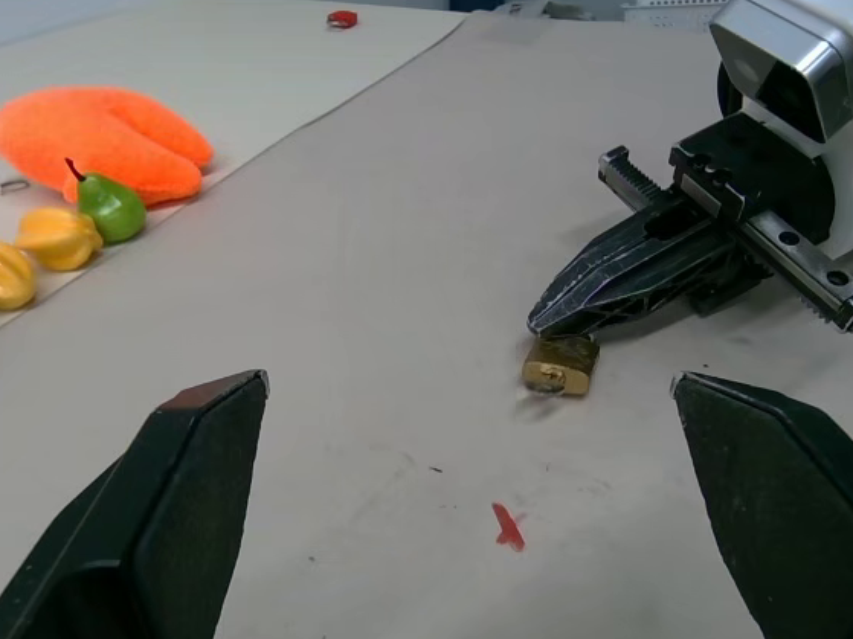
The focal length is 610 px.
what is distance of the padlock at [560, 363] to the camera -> 207 millimeters, roughly.
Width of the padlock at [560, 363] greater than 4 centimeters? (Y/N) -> N
